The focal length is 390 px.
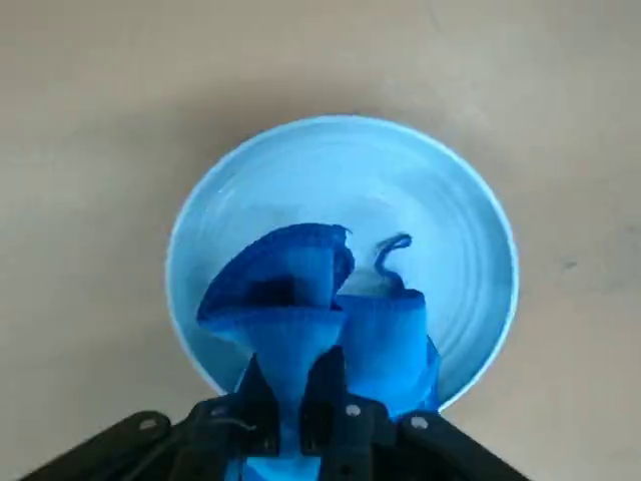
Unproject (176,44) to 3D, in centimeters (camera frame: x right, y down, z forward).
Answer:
(-7.8, -10.6, 20.4)

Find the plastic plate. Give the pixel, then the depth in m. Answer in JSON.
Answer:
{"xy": [351, 180], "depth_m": 0.216}

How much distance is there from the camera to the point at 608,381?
259 millimetres

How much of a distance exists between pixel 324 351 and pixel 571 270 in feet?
0.61

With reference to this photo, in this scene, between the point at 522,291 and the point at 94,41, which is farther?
the point at 522,291

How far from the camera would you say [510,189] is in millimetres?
222

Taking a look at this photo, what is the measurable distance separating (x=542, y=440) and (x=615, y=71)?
0.24 metres

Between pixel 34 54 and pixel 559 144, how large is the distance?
0.954ft

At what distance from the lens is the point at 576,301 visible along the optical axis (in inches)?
9.52

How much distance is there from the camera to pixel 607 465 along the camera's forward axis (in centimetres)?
28.0

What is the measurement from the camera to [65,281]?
24.8 centimetres

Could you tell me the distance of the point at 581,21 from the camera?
7.67 inches

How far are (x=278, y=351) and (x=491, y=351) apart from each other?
0.15 m

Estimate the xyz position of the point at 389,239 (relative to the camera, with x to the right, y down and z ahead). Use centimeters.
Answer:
(3.8, -0.3, 22.7)

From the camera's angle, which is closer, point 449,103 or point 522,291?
point 449,103

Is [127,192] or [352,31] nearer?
[352,31]

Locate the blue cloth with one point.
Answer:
[386, 346]

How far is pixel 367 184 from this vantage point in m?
0.22

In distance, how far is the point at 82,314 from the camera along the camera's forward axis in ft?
0.84
